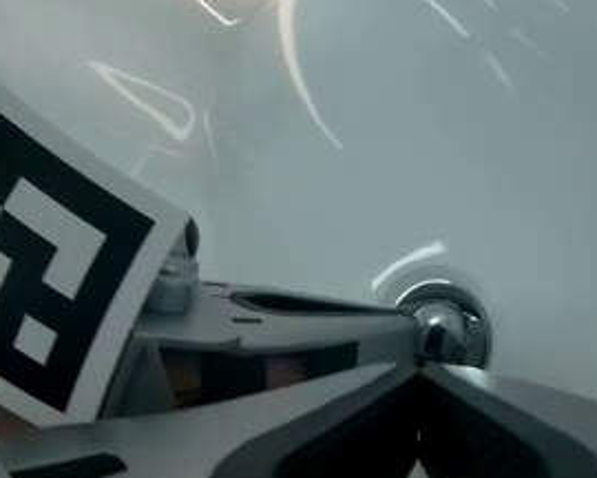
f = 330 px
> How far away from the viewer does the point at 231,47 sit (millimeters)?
532 mm
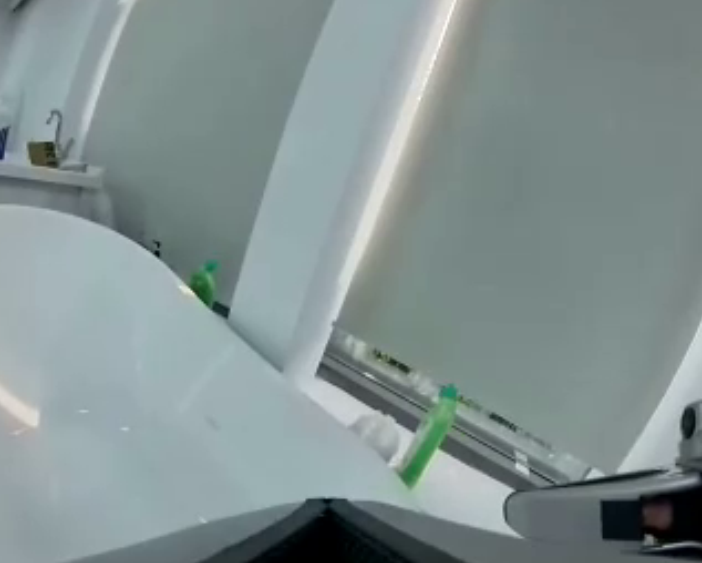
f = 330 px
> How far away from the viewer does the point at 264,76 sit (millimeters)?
933 mm
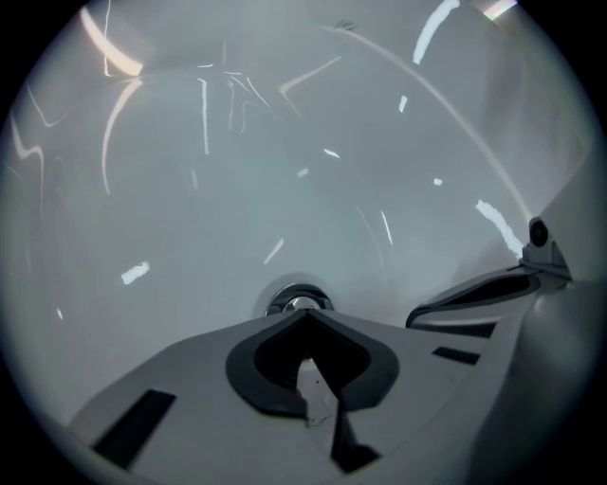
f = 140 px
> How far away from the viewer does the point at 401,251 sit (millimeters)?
150 mm
